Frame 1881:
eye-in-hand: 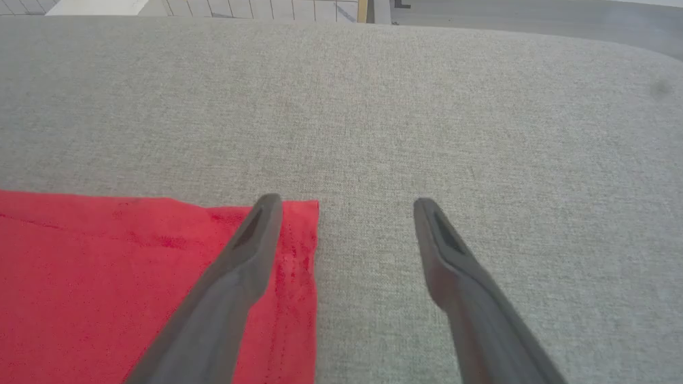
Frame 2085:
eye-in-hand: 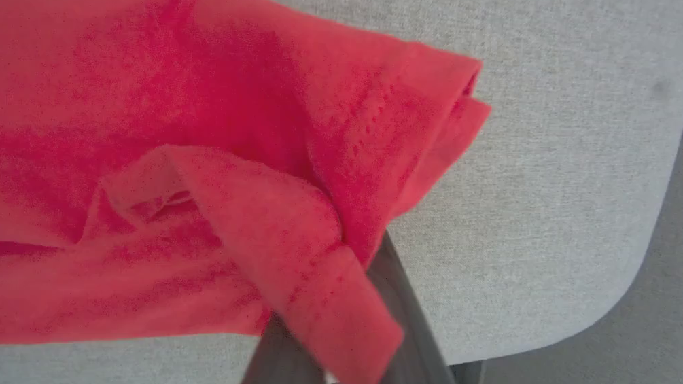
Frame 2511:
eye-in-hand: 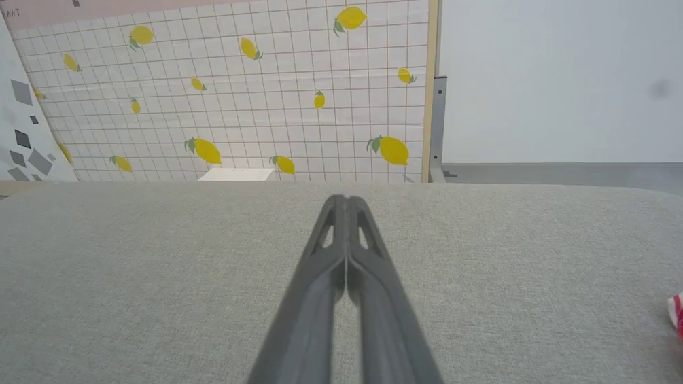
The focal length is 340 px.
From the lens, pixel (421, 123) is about 0.902 m away.
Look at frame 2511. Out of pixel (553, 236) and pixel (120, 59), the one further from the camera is pixel (120, 59).
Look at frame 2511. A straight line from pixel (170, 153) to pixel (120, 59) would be 0.316 m long.
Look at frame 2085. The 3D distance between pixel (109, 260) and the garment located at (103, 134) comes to 0.045 m.
